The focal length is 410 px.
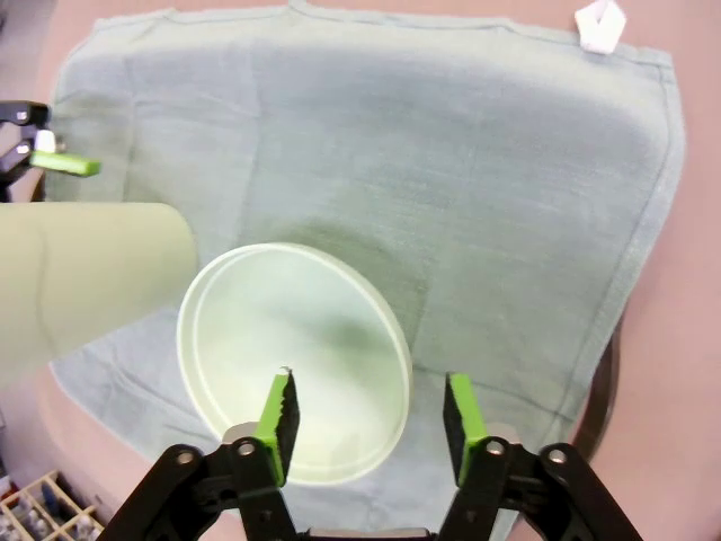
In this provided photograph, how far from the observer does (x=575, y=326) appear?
162mm

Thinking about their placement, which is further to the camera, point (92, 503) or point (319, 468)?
point (92, 503)

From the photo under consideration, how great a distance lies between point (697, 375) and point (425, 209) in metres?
0.171

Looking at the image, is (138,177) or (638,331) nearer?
(638,331)

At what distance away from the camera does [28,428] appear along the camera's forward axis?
2342 mm

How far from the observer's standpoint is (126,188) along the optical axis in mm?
248

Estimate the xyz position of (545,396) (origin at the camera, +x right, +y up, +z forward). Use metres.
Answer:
(0.086, -0.055, 0.174)

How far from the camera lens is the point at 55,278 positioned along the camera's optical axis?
0.138 metres

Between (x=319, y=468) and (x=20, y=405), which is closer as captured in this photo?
(x=319, y=468)

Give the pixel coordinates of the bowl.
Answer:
(294,361)

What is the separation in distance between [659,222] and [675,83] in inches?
2.98

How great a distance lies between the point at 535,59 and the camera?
0.148m

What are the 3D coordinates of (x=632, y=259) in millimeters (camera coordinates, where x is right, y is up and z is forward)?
(109, 8, 139)

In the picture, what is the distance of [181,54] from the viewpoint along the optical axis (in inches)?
7.86

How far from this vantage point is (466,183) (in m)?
0.173

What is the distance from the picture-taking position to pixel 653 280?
0.161m

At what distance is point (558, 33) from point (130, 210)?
237 millimetres

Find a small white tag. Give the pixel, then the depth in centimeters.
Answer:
(599, 23), 13.9 centimeters

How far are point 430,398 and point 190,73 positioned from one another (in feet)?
0.740
